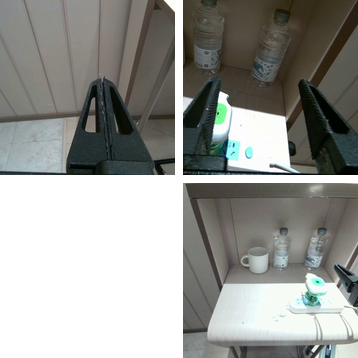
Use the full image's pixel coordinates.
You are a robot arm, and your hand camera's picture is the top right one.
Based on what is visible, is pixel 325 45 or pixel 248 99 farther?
pixel 248 99

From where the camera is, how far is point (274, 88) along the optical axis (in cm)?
41.9

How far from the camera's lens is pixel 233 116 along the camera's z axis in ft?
1.06

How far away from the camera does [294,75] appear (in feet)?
1.23

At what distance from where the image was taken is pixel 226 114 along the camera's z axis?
0.19 m

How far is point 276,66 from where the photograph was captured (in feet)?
1.21

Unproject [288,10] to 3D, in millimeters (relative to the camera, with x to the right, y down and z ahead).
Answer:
(38, -169, 354)

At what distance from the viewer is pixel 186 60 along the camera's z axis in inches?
16.54

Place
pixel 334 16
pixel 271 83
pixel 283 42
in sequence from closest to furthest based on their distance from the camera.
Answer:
pixel 334 16, pixel 283 42, pixel 271 83

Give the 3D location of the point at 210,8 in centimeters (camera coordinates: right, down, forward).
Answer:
(-12.2, -16.0, 30.3)

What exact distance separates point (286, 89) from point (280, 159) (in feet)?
0.58

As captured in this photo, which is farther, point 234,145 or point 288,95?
point 288,95

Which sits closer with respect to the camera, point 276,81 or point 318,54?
point 318,54

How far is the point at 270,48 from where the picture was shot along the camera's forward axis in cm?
34.0

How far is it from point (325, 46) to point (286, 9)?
0.500 feet

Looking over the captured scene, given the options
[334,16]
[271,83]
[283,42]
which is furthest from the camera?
[271,83]

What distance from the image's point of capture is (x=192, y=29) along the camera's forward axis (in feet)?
1.23

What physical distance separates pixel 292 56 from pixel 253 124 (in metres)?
0.20

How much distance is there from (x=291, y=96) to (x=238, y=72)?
0.17m

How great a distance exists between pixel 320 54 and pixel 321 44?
19 mm

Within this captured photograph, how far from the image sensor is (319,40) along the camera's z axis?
284 millimetres

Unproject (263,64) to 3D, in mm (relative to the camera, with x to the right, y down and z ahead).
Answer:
(-17, -54, 364)

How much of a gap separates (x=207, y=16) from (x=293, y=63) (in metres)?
0.22
